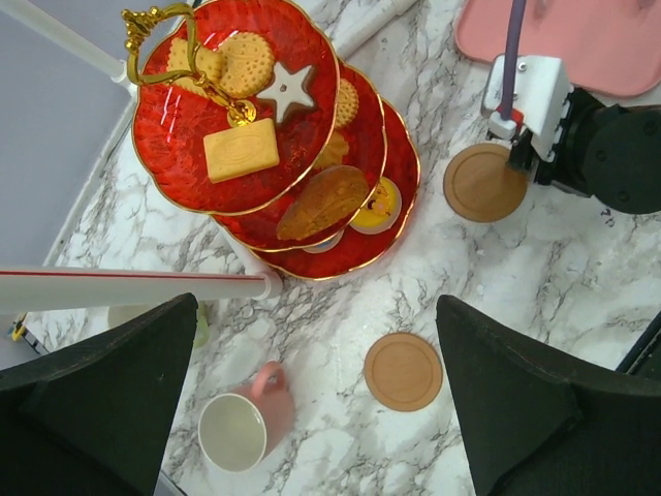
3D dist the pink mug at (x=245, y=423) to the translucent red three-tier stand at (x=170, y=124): 14.1 in
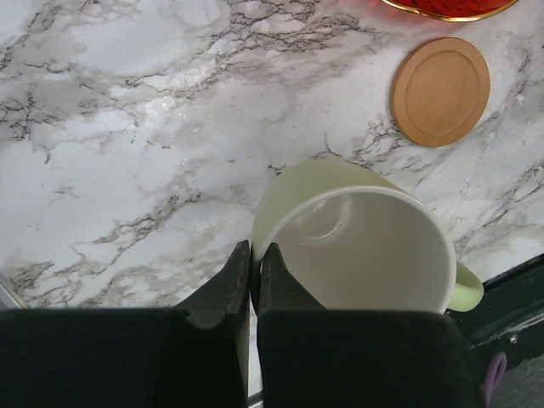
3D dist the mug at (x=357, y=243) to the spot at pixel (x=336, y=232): 0.8 in
